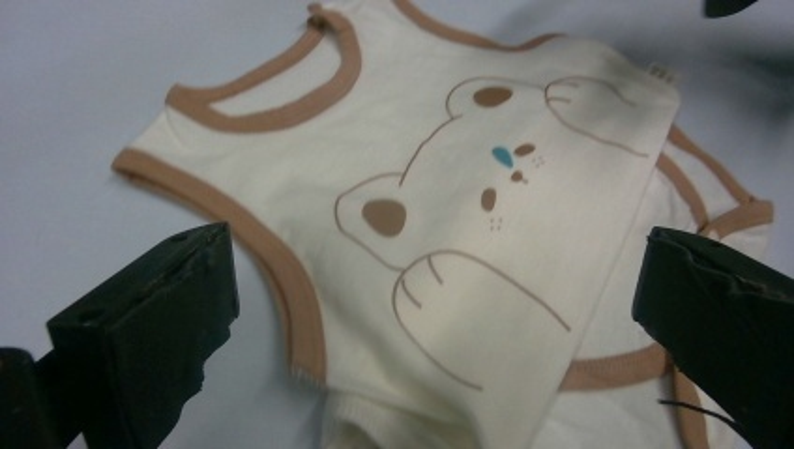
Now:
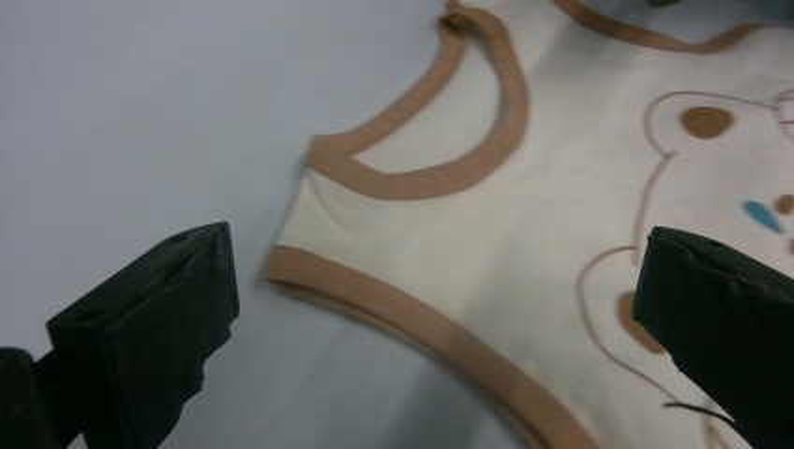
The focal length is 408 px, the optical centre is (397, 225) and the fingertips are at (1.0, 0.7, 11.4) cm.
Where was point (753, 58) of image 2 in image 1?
[547, 57]
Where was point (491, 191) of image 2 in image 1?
[303, 132]
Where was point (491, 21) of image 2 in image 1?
[340, 20]
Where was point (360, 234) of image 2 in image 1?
[195, 151]
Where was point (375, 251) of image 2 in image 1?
[203, 161]
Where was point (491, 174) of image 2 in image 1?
[307, 121]
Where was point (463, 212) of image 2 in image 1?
[276, 143]
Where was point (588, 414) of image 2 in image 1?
[311, 261]
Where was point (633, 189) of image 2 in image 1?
[418, 137]
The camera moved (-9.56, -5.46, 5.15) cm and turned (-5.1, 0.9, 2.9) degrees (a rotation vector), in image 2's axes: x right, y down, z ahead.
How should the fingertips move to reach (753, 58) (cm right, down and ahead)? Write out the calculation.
Match in image 1: (547, 57)
Lens distortion: small
Corrected for the turn = (547, 57) rotated by (5.1, -0.9, -2.9) degrees = (536, 6)
Parallax in x = 536 − 753 = -217 px
Pixels from centre = 536 − 397 = 139 px
Depth = (focal length × move right − pixels from centre × move ahead) / parallax = (408 × (-9.56) − 139 × 5.15) / (-217) = (-3900.48 − 715.85) / (-217) = -4616.33 / (-217) = 21.3 cm
Right of the camera ≈ 18.8 cm
Down from the camera ≈ -8.8 cm
From the fingertips = (right, down, depth) − fingertips = (18.8, -8.8, 21.3) − (1.0, 0.7, 11.4) = (17.8, -9.5, 9.9) cm
Is that point where the fingertips would close? no
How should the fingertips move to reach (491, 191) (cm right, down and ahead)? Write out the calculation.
Match in image 1: (303, 132)
Lens distortion: small
Corrected for the turn = (303, 132) rotated by (5.1, -0.9, -2.9) degrees = (288, 98)
Parallax in x = 288 − 491 = -203 px
Pixels from centre = 288 − 397 = -109 px
Depth = (focal length × move right − pixels from centre × move ahead) / parallax = (408 × (-9.56) − (-109) × 5.15) / (-203) = (-3900.48 − (-561.35)) / (-203) = -3339.13 / (-203) = 16.4 cm
Right of the camera = (x − centre x) × depth / focal length = (491 − 397) × 16.4 / 408 = 3.8 cm
Down from the camera = (y − centre y) × depth / focal length = (191 − 225) × 16.4 / 408 = -1.4 cm
From the fingertips = (right, down, depth) − fingertips = (3.8, -1.4, 16.4) − (1.0, 0.7, 11.4) = (2.8, -2.1, 5.0) cm
Is that point where the fingertips would close? no
